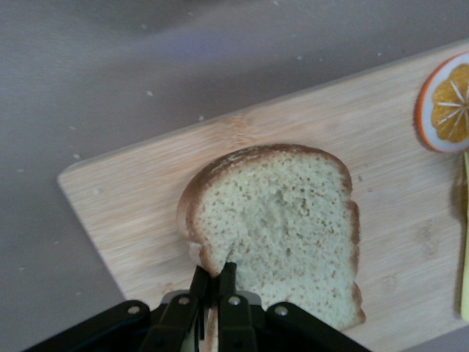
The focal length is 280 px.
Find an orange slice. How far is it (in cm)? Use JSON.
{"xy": [442, 111], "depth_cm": 16.9}
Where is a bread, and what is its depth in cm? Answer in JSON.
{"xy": [271, 209], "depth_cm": 14.9}
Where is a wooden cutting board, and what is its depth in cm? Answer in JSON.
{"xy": [122, 192], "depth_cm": 15.7}
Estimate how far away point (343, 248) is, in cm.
16.8
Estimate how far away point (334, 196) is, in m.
0.158
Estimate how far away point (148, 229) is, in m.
0.166
